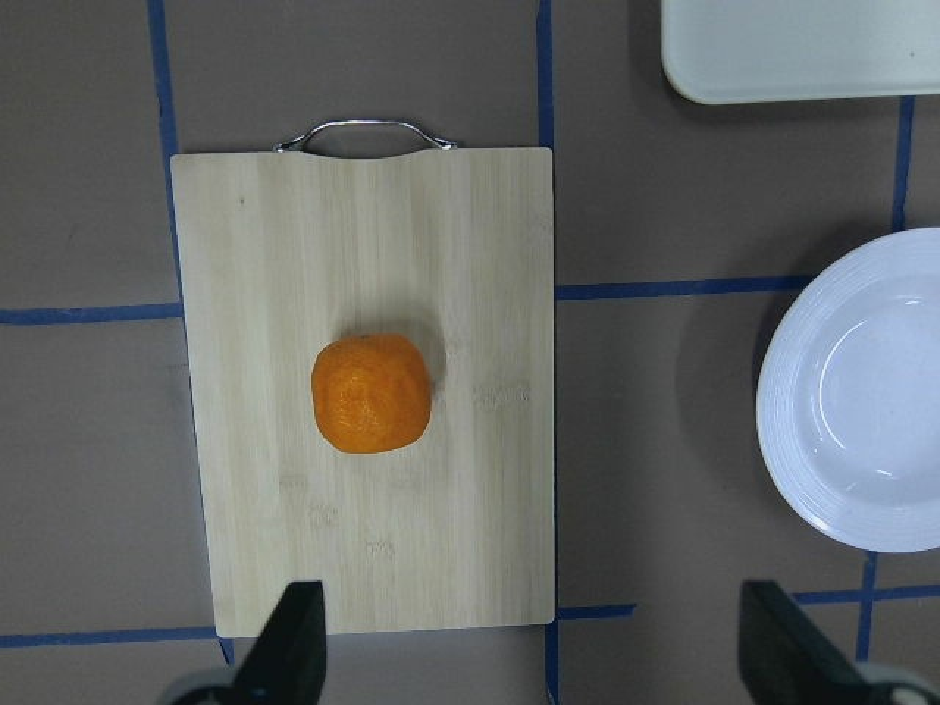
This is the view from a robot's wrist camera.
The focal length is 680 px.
Need to move the gripper away from the orange at (370, 381) — which way sideways should it go?

right

From the camera's view, is my hand to the right of the white round plate at (849, 373)?

no

Toward the bamboo cutting board at (309, 250): must the white round plate at (849, 373) shift left or right in the frame?

left

To bring the metal handle to the white round plate at (849, 373), should the robot move it toward the left or the right side of the image?

right

Which direction in the image, down or up, should the orange at (370, 381) be moved toward the bamboo cutting board at (309, 250)?

up

To place the orange at (370, 381) at the metal handle, would a person move it down or up in the picture?

up

quick one: in the image, would the white round plate at (849, 373) go down or up to get to the bamboo cutting board at (309, 250)?

up

